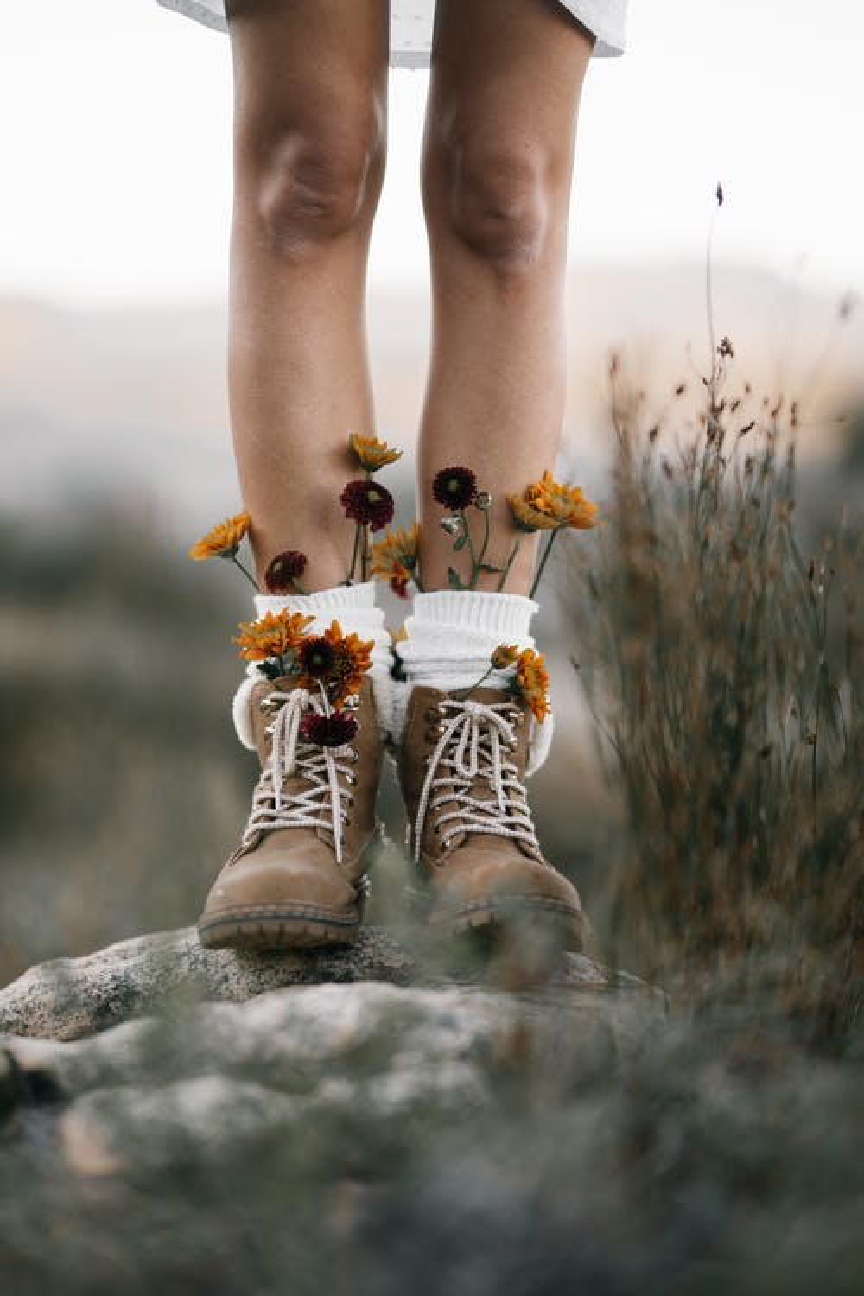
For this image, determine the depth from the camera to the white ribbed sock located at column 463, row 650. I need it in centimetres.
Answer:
129.8cm.
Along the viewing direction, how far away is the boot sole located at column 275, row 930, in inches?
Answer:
47.3in.
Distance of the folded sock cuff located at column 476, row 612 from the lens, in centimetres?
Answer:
130.3cm.
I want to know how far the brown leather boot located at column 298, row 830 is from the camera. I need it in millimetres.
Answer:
1272mm.
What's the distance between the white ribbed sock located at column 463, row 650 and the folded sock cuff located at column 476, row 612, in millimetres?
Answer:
27mm.
